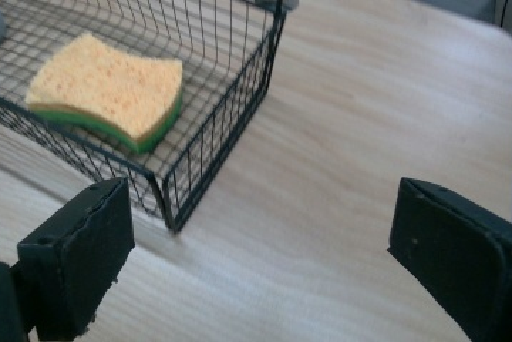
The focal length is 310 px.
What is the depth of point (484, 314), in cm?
6.4
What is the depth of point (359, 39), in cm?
30.9
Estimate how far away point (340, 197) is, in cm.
22.0
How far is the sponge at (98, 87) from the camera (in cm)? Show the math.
Physical span ~ 10.2 cm
Endpoints: (42, 68), (178, 114)
Span in pixels = sqrt((178 - 42)**2 + (114 - 68)**2) = 144 px
Distance = focal length * physical span / span in pixels = 310 * 10.2 / 144 = 22.0 cm
